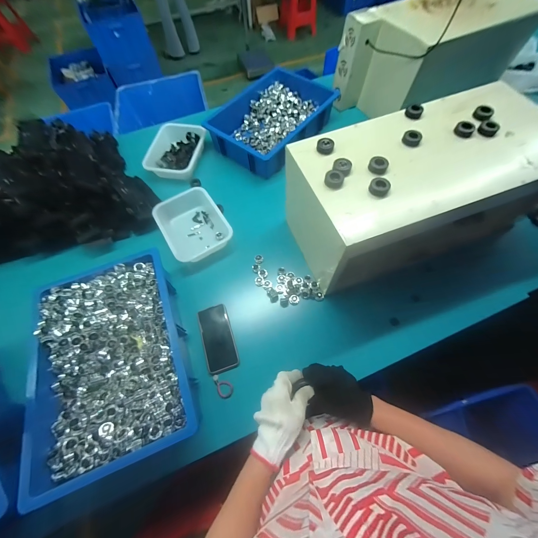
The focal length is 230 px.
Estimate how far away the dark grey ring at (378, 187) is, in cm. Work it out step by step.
Edges: (368, 187), (390, 187)
Physical size ≈ 4.4 cm
Size in pixels = 390 − 368 = 22 px
Distance from the camera = focal length × physical size ÷ size in pixels = 230 × 4.4 ÷ 22 = 46.0 cm
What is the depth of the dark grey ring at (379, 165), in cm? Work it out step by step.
Edges: (368, 165), (388, 165)
Physical size ≈ 4.3 cm
Size in pixels = 388 − 368 = 20 px
Distance from the camera = focal length × physical size ÷ size in pixels = 230 × 4.3 ÷ 20 = 49.5 cm
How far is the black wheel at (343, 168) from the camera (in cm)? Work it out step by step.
Edges: (334, 161), (351, 170)
Physical size ≈ 4.0 cm
Size in pixels = √((351 − 334)² + (170 − 161)²) = 19 px
Distance from the camera = focal length × physical size ÷ size in pixels = 230 × 4.0 ÷ 19 = 48.4 cm
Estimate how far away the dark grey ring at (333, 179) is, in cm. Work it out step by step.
Edges: (324, 179), (344, 179)
Physical size ≈ 4.0 cm
Size in pixels = 344 − 324 = 20 px
Distance from the camera = focal length × physical size ÷ size in pixels = 230 × 4.0 ÷ 20 = 46.0 cm
